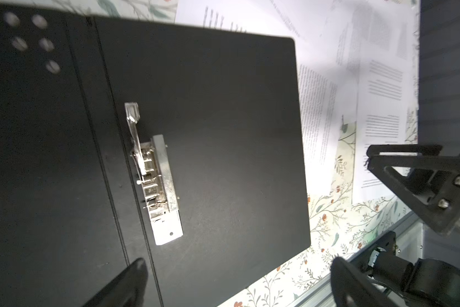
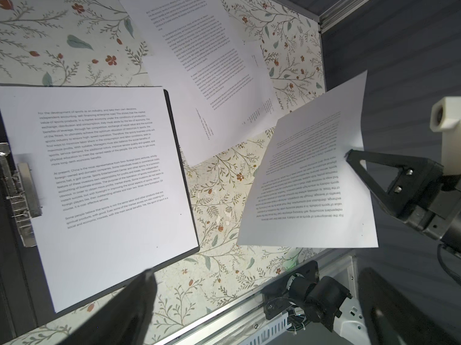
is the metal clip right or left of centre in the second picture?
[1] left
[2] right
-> [1] left
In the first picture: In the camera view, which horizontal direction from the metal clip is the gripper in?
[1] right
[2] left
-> [1] right
